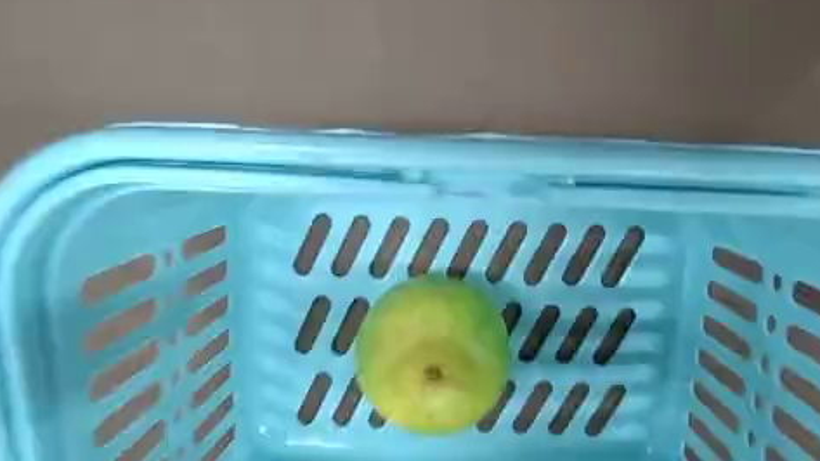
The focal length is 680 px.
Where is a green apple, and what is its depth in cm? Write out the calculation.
Pixel: (432, 352)
Endpoints: (432, 274), (432, 434)
Size in pixels = 434 - 274 = 160 px
Actual size ≈ 8.1 cm
Depth = focal length · actual size / size in pixels = 680 · 8.1 / 160 = 34.4 cm
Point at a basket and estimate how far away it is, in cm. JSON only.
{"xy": [437, 156], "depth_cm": 19.3}
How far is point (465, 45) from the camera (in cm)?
35.1
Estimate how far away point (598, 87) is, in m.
0.356
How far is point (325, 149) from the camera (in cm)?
19.3
